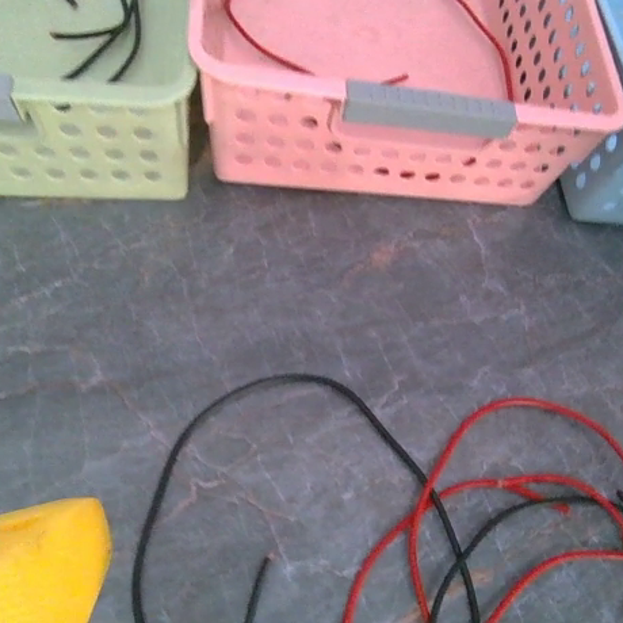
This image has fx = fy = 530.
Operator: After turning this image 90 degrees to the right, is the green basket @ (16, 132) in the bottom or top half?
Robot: top
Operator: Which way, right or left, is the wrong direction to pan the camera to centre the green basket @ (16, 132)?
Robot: right
